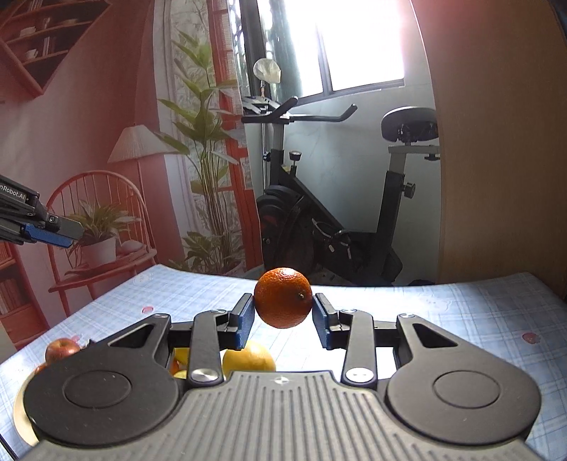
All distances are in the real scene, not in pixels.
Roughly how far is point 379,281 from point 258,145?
39.44 inches

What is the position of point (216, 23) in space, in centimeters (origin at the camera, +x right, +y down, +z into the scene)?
(-29.3, -96.7, 91.2)

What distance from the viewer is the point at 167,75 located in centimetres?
83.8

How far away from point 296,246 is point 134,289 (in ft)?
2.74

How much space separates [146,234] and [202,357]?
96.2 centimetres

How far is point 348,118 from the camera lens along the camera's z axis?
3.752 feet

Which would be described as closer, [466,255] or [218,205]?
[466,255]

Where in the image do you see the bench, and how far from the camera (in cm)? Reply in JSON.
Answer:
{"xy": [461, 319], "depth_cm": 28.4}

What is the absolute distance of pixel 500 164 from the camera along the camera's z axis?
1.081 ft

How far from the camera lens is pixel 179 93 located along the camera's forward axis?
34.96 inches

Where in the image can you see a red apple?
[61,349]

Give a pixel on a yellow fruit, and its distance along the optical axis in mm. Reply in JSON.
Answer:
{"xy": [249, 356], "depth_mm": 238}

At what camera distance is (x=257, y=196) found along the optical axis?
1.32 metres

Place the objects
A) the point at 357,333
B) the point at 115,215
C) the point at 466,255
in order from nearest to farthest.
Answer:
the point at 357,333 → the point at 466,255 → the point at 115,215

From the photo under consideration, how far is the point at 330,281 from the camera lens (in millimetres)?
1267

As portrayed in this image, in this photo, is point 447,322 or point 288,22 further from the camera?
point 288,22

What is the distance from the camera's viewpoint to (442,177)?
42.8 centimetres

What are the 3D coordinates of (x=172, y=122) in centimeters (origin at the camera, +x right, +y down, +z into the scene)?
(-41.3, -42.5, 89.6)

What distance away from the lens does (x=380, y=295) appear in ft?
1.29

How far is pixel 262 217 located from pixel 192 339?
1220mm
